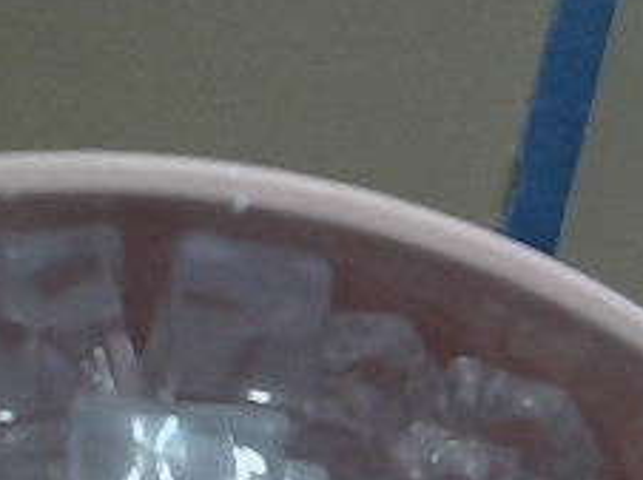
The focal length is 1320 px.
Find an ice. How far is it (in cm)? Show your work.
Pixel: (240, 322)
Edges: (158, 310), (321, 335)
Size in the image = √((321 − 158)² + (335 − 310)²) = 165 px
Real size ≈ 2.0 cm
Distance from the camera = focal length × real size ÷ size in the image = 1320 × 2.0 ÷ 165 = 16.0 cm
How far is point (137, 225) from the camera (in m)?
0.156
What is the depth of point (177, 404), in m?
0.156
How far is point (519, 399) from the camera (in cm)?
16.7
